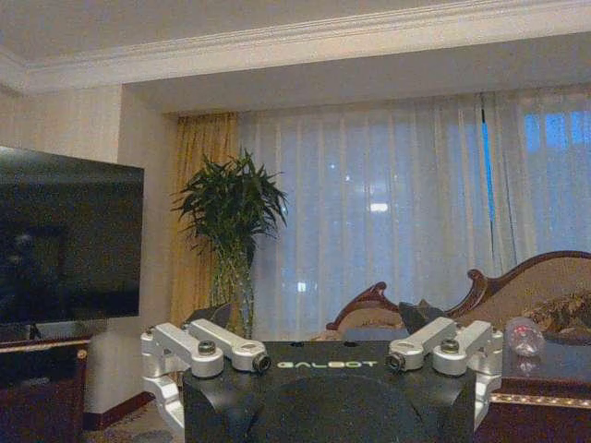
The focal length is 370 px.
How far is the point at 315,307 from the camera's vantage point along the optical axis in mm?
3010

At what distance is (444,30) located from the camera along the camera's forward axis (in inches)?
83.93

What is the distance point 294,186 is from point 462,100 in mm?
1552

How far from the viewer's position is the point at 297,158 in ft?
10.43

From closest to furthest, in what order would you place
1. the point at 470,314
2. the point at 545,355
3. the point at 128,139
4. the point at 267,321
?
the point at 545,355, the point at 470,314, the point at 128,139, the point at 267,321

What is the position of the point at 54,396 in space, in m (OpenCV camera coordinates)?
(-1.236, 0.870, 1.843)

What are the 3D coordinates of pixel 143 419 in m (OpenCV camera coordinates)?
(-1.040, 1.313, 2.450)

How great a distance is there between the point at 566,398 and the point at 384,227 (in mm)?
2439

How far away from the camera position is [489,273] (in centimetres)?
272.8

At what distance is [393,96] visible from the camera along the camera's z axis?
110.89 inches

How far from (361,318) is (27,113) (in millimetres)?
2850

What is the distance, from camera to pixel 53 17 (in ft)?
7.37

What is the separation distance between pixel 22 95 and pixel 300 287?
2617 mm

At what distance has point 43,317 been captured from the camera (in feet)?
6.46

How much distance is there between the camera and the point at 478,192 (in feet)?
9.36

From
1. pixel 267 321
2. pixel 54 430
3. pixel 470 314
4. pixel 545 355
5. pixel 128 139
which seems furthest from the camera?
pixel 267 321

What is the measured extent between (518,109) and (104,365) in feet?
11.78

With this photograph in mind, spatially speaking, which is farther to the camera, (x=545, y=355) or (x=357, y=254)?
(x=357, y=254)

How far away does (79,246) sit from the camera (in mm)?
2109

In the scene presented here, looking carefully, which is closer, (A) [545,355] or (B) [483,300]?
(A) [545,355]

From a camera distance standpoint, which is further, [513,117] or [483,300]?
[513,117]

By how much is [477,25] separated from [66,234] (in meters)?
2.67

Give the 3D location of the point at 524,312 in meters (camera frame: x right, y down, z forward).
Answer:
(1.241, 0.469, 1.964)
